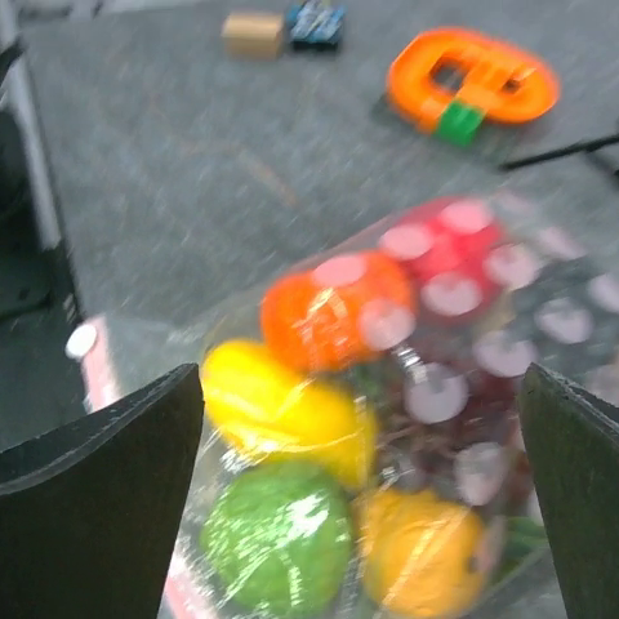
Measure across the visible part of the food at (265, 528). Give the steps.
Actual span ≈ 6.6 cm
Edges: (216, 504), (346, 569)
Apparent span = √((346 − 216)² + (569 − 504)²) = 145 px
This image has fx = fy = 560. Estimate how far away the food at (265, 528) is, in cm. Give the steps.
Depth = focal length × actual span ÷ apparent span = 560 × 6.6 ÷ 145 = 25.5 cm
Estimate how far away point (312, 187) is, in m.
0.450
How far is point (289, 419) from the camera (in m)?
0.267
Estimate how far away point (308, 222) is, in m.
0.432
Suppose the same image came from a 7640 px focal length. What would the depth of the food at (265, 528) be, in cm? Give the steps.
Depth = focal length × actual span ÷ apparent span = 7640 × 6.6 ÷ 145 = 347.8 cm
